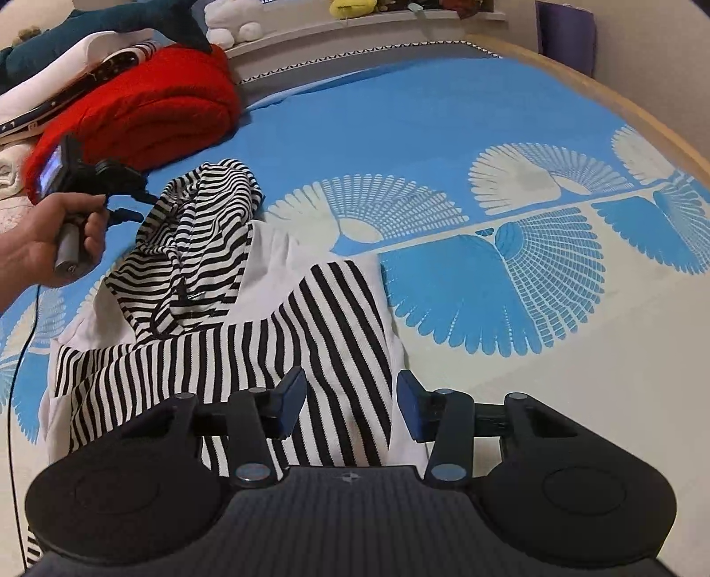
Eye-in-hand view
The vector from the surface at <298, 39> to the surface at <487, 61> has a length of 61.6 cm.
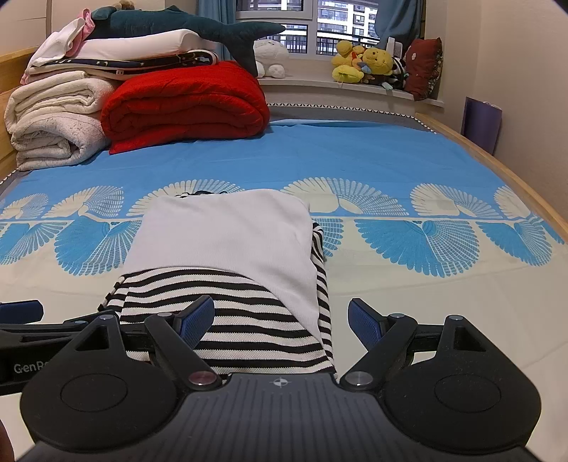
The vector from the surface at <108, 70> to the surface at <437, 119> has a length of 162.1 cm.
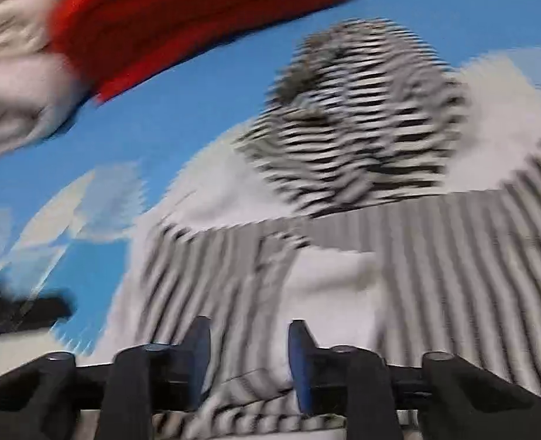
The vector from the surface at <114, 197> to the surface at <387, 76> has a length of 38.1 cm.
